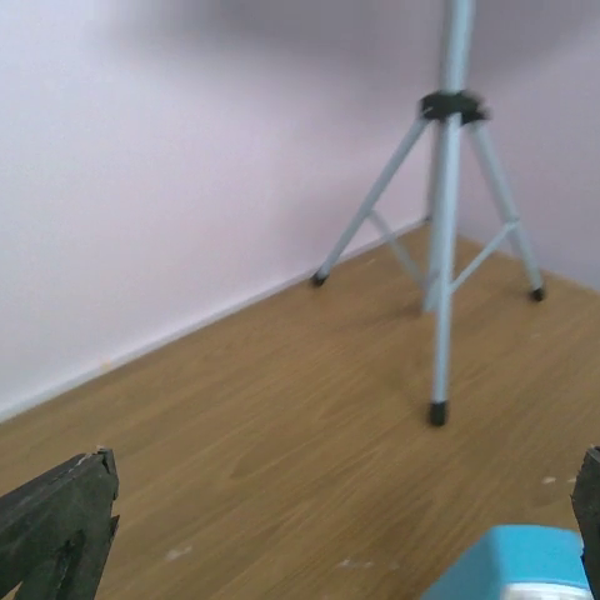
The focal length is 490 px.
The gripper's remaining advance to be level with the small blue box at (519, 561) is 6.1 centimeters.
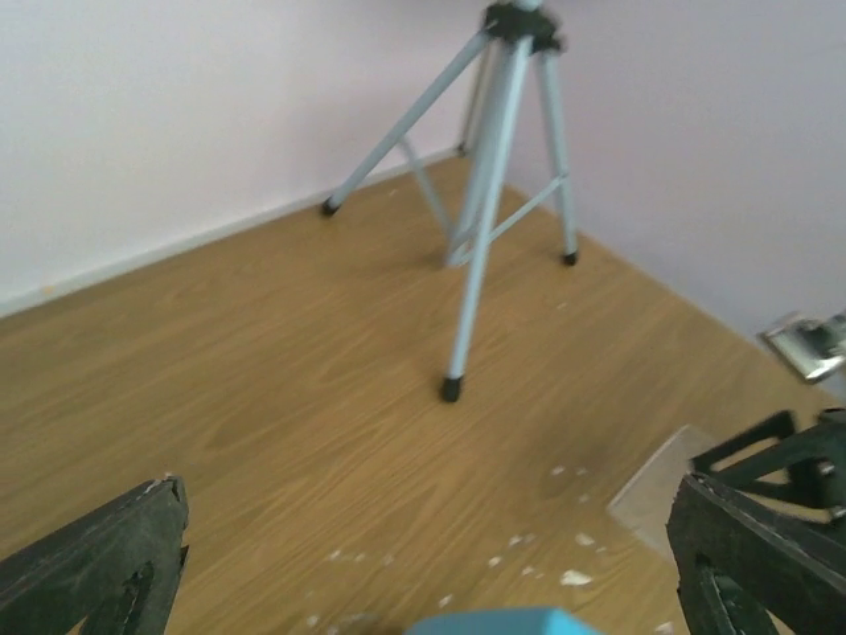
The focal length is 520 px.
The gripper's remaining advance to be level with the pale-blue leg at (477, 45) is 42.7 centimeters.
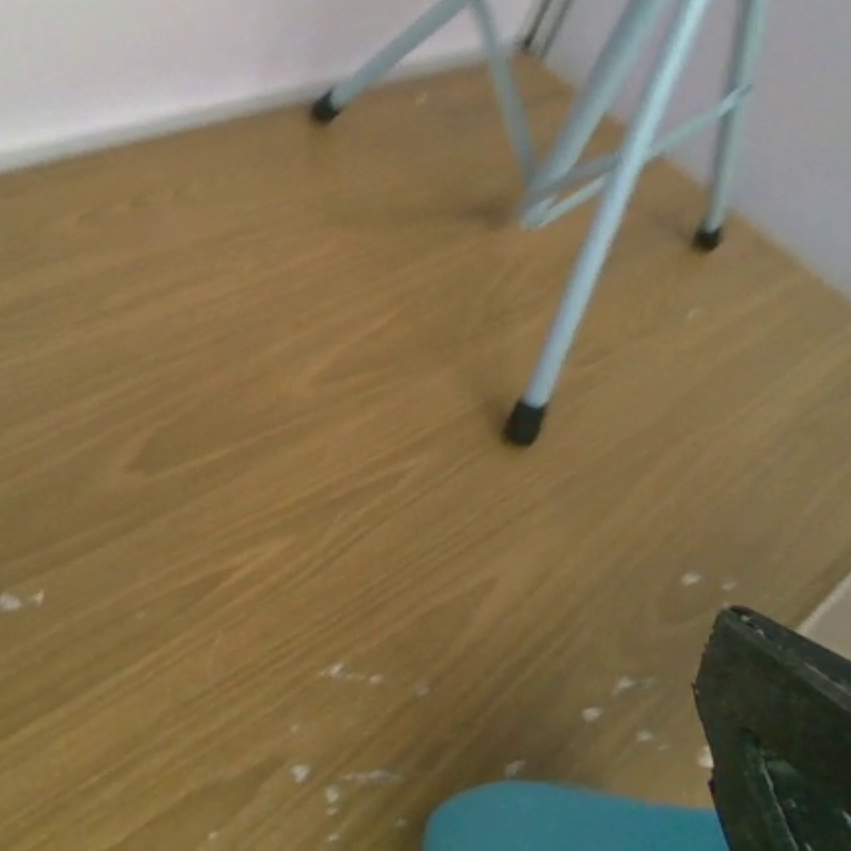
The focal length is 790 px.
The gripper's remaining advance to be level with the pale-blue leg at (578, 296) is 31.6 centimeters.
